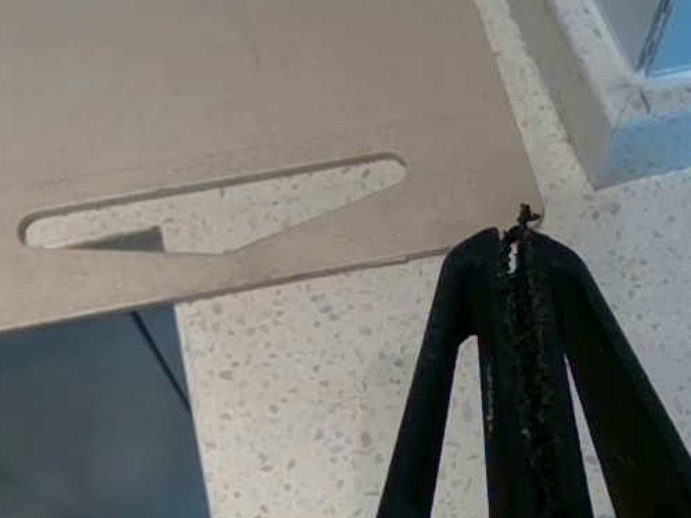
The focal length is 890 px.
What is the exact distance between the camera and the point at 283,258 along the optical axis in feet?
1.140

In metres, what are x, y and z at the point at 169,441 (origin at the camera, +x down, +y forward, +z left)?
(0.121, 0.599, 0.115)

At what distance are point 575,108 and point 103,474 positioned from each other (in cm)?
42.6

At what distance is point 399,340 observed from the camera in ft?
1.083

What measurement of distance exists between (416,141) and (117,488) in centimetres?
40.9

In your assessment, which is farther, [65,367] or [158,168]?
[65,367]

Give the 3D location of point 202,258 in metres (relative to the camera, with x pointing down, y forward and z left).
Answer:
(0.000, 0.350, 0.054)

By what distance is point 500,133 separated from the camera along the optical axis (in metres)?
0.369

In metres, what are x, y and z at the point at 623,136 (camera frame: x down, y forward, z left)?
(-0.046, 0.328, -0.105)

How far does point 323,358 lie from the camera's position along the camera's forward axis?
329 mm

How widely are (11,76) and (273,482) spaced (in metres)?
0.213

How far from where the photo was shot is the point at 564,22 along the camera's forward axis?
340 mm

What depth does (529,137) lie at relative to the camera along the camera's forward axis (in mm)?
371

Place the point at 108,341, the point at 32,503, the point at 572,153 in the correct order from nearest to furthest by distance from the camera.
the point at 572,153 → the point at 108,341 → the point at 32,503

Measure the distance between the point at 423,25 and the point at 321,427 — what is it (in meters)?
0.187

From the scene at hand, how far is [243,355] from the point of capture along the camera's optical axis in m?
0.332

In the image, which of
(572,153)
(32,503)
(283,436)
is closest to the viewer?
(283,436)

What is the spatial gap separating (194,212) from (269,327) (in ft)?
0.198

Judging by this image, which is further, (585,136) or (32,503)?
(32,503)

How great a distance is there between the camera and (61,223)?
0.365 m

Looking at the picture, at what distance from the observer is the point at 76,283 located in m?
0.347

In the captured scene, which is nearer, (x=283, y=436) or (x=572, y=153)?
(x=283, y=436)

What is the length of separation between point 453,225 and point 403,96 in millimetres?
66
